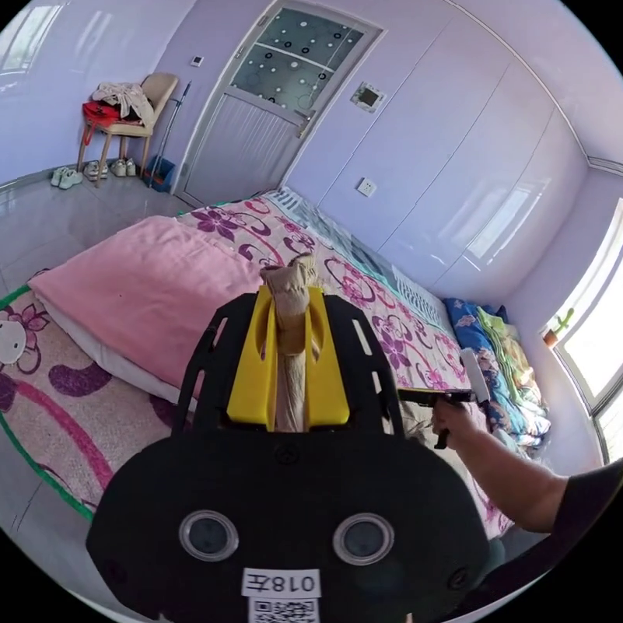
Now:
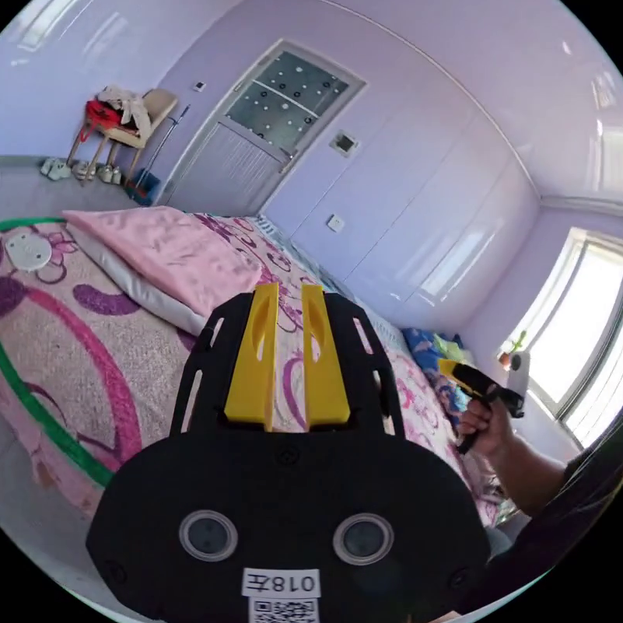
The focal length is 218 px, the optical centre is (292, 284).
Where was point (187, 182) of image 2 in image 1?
[201, 162]
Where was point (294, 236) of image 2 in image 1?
[321, 205]
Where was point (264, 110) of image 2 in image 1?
[271, 72]
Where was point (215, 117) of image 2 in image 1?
[221, 89]
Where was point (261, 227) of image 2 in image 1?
[281, 203]
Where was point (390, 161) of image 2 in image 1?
[421, 112]
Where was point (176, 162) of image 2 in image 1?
[187, 143]
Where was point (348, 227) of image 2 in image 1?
[381, 190]
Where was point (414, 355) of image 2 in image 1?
[455, 332]
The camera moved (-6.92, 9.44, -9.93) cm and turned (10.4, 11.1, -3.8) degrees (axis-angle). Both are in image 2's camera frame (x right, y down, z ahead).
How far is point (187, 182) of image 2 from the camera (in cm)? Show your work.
Match in image 1: (201, 162)
Lens distortion: too large to triangulate
Depth: about 161.8 cm
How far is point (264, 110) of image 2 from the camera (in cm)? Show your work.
Match in image 1: (271, 72)
Lens distortion: too large to triangulate
Depth: about 141.7 cm
